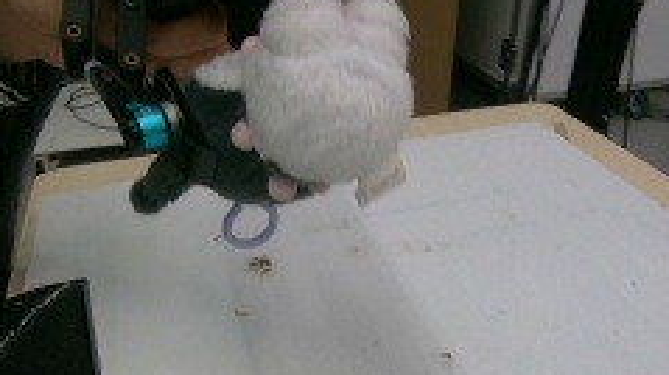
Prompt: I'm curious how wide the white plush toy is.
Response: 2.4 inches.

